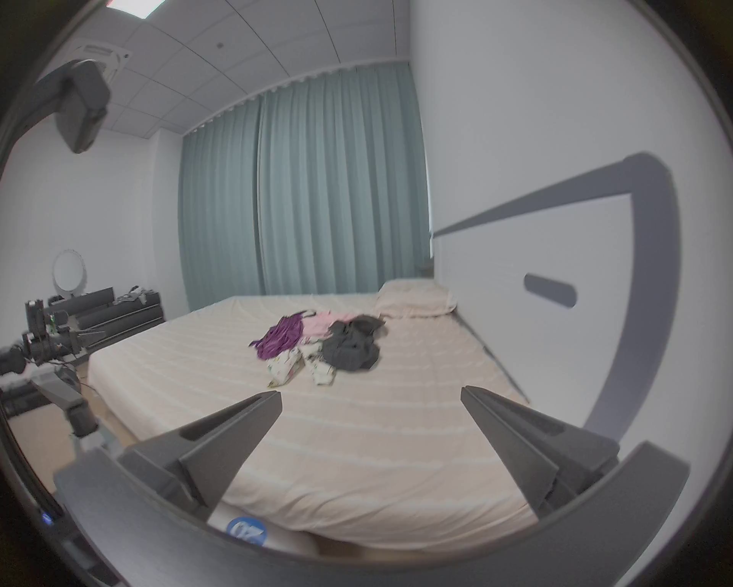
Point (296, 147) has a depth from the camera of 169.7 centimetres.
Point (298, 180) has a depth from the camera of 176.5 centimetres.
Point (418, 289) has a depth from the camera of 112.6 centimetres.
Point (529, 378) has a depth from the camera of 33.8 centimetres.
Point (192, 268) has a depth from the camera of 218.1 centimetres.
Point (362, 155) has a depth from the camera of 163.3 centimetres.
